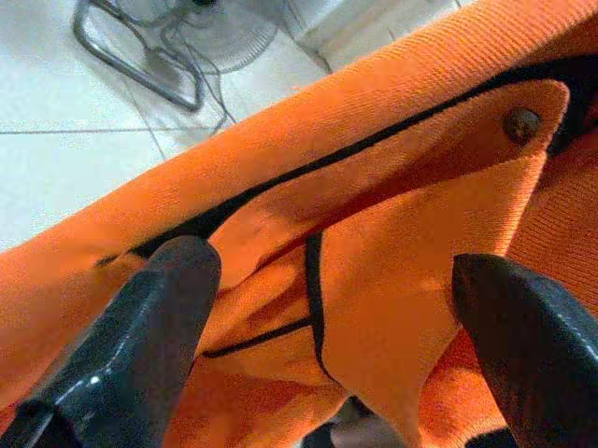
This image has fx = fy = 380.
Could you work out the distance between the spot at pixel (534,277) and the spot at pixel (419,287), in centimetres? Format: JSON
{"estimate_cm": 3.2}
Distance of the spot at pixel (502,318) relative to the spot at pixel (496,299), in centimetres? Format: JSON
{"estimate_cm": 0.5}
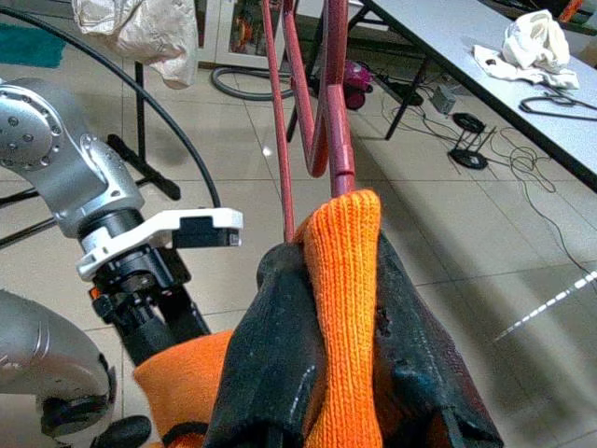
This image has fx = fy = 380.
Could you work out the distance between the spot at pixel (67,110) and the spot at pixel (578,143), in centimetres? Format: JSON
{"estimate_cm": 82.4}
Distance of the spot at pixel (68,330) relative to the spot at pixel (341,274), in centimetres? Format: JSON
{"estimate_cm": 48.3}
